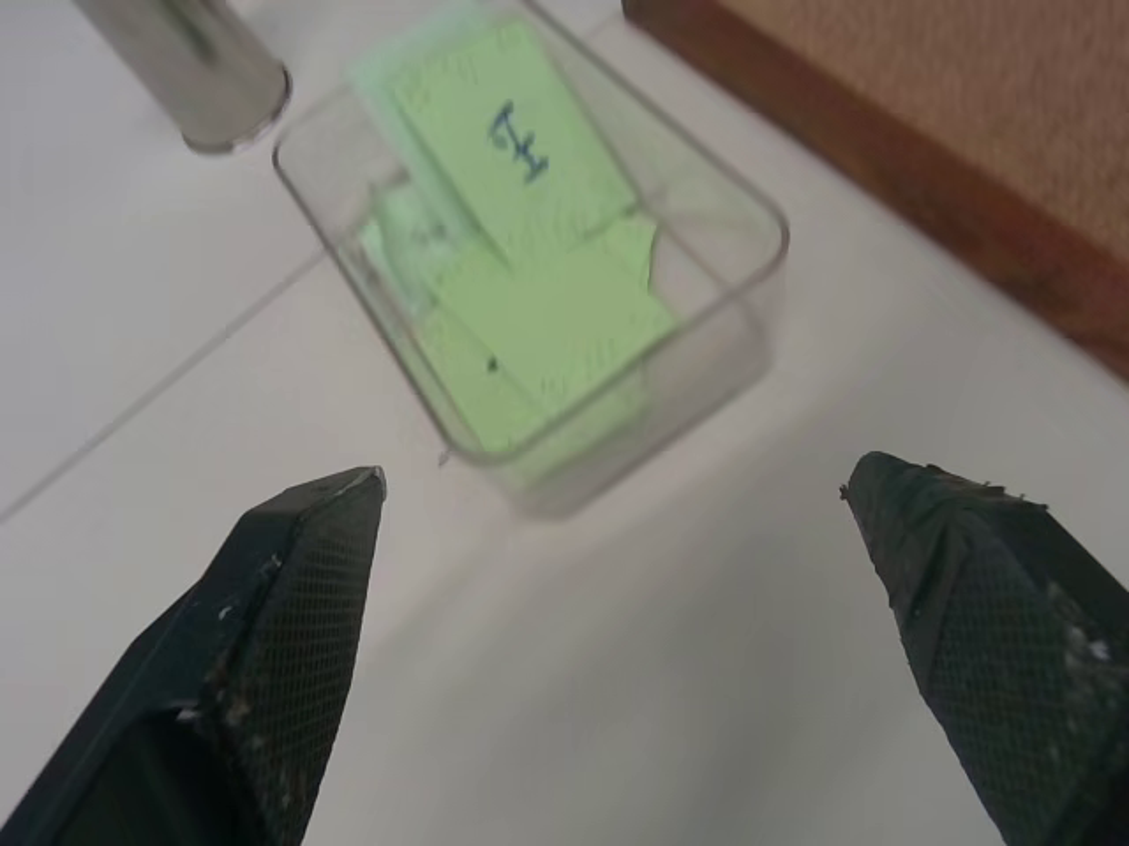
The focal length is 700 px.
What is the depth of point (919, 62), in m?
0.225
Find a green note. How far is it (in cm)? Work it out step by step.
Pixel: (487, 104)
Opposite edges: (454, 49), (576, 243)
Span in pixels = √((576 − 454)² + (243 − 49)²) = 229 px
Physical span ≈ 8.0 cm
Distance = focal length × physical span ÷ span in pixels = 700 × 8.0 ÷ 229 = 24.5 cm
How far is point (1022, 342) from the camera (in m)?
0.197
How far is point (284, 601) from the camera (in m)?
0.067
